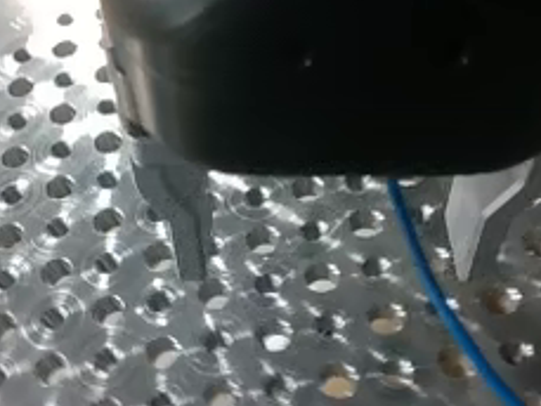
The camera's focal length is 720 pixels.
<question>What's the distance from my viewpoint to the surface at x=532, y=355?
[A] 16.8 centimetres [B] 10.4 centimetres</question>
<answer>A</answer>
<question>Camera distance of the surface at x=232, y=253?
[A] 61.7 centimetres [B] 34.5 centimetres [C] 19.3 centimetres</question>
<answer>C</answer>
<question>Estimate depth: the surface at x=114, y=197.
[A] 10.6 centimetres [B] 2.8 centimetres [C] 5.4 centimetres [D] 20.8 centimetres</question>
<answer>D</answer>
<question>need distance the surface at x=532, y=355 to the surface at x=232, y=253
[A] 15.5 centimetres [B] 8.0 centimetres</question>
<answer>B</answer>
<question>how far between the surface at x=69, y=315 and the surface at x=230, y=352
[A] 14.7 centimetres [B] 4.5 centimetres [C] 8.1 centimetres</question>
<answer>B</answer>
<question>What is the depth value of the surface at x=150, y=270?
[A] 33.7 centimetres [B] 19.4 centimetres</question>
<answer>B</answer>
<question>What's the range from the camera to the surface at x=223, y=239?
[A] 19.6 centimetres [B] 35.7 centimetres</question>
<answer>A</answer>
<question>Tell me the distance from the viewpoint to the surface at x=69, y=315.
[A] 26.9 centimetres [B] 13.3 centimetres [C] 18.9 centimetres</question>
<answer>C</answer>
